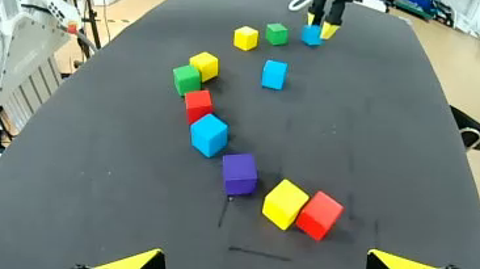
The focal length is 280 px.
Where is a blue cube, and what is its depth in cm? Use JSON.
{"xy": [207, 130], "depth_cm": 29.1}
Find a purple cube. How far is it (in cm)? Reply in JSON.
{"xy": [239, 165], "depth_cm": 26.7}
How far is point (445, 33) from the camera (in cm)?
303.1
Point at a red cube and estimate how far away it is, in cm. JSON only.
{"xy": [315, 219], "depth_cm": 24.3}
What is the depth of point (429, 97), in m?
0.46
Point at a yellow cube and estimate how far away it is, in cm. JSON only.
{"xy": [283, 202], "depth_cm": 24.9}
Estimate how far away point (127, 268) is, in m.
0.08
